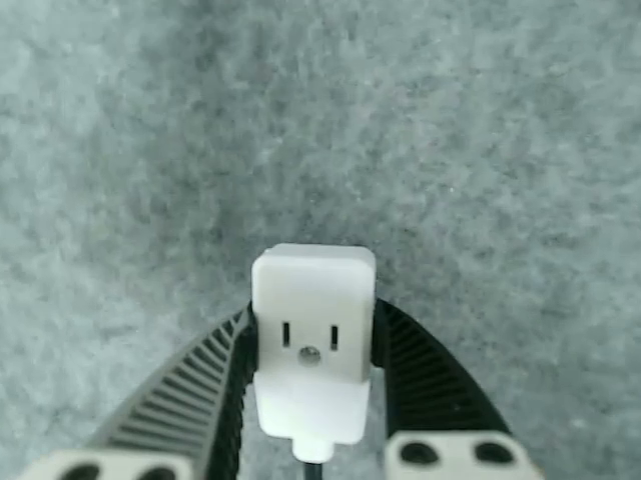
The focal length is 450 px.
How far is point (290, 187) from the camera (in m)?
0.14
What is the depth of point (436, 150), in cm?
12.4
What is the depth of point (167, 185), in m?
0.14
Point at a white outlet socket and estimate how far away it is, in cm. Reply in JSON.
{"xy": [312, 290], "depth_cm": 11.2}
